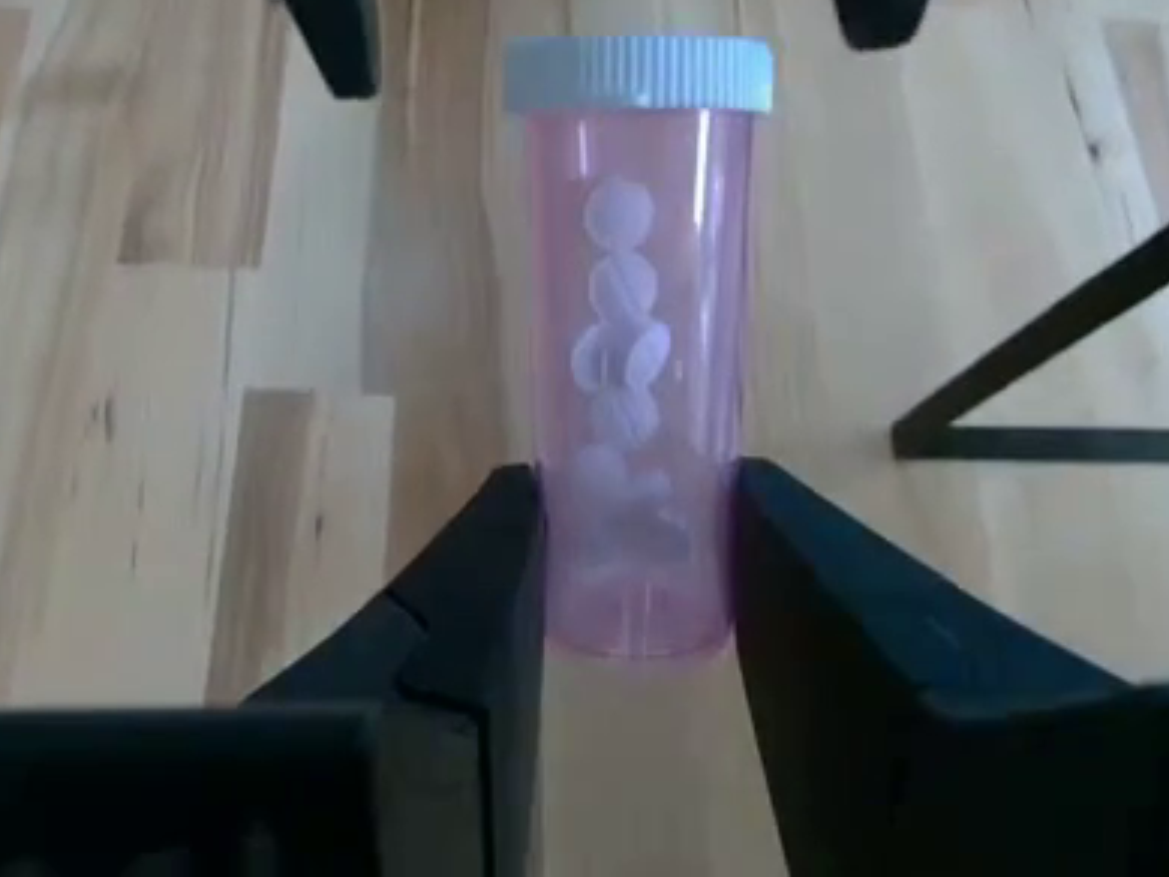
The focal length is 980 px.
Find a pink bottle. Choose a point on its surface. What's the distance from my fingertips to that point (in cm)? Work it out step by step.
Where the fingertips would meet: pixel (639, 503), depth ≈ 10.9 cm
Pink bottle: pixel (641, 106), depth ≈ 10.1 cm
Ahead = object depth − fingertip depth = 10.1 − 10.9 = -0.8 cm
Right of the fingertips ≈ 0.0 cm
Down from the fingertips ≈ -4.2 cm
Distance = √(ahead² + right² + down²) = √((-0.8)² + 0.0² + (-4.2)²) = 4.3 cm
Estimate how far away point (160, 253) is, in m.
0.30
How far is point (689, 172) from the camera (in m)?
0.10
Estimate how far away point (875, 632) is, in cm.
6.7
